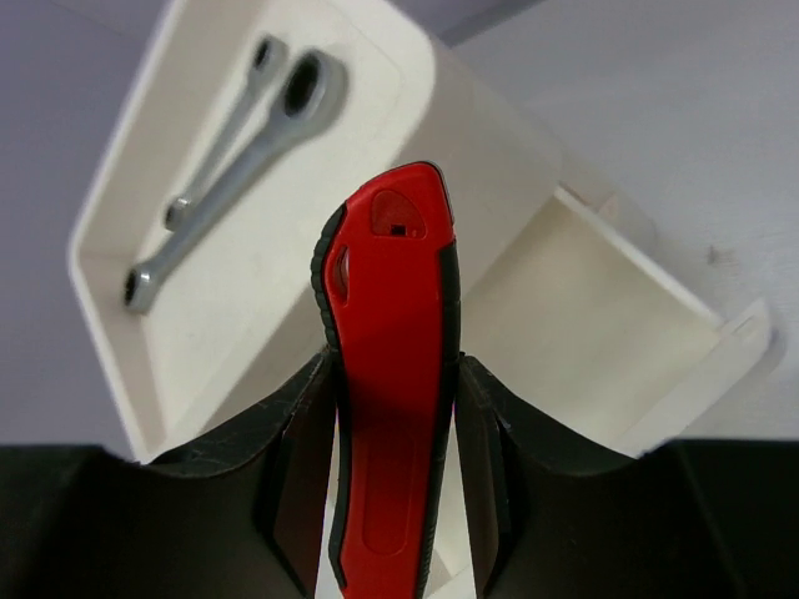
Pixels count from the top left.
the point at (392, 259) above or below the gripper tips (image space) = above
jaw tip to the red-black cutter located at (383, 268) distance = 4.1 centimetres
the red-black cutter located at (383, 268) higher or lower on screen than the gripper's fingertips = higher
